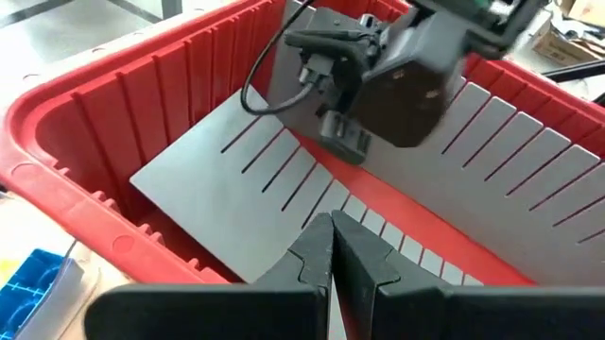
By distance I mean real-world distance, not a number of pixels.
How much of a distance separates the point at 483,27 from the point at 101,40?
6.473ft

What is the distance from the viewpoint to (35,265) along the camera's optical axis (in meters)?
0.250

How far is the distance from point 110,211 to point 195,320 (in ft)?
0.463

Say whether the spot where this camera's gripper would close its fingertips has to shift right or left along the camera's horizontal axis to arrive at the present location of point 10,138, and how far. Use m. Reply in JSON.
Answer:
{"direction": "left", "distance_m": 0.160}

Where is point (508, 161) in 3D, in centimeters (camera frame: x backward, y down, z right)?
(-30.5, -1.1, 20.5)

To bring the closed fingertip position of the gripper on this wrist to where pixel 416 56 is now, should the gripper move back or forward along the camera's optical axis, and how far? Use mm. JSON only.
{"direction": "forward", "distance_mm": 63}

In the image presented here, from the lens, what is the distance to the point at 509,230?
1.115 ft

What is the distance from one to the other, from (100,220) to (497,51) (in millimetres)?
254

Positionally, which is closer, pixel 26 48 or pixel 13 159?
pixel 13 159

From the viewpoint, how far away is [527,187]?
30.7 cm

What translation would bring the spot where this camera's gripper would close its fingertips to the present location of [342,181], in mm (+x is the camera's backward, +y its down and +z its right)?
(-260, -8, 36)

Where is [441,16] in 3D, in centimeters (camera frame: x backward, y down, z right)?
(-19.2, -9.9, 8.7)

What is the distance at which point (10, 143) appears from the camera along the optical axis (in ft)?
0.504

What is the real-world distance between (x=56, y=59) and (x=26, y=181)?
1.808m

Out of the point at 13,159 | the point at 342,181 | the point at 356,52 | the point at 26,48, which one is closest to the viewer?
the point at 13,159

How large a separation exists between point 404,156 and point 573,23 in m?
3.465

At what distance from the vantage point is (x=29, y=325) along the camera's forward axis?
23.4 cm

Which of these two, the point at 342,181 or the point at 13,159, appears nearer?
the point at 13,159

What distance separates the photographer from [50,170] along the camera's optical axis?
0.152 m

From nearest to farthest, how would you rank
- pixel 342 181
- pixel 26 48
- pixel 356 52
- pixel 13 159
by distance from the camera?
pixel 13 159, pixel 356 52, pixel 342 181, pixel 26 48

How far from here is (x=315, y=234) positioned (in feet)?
0.273

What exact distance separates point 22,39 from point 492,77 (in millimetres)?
2063

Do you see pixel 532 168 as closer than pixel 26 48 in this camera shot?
Yes

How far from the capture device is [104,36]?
164.7cm

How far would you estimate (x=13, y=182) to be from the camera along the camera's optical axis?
14.4 cm

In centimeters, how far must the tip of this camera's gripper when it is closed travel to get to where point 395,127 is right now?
12.7

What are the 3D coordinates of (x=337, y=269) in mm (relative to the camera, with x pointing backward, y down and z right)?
(-88, 28, 10)
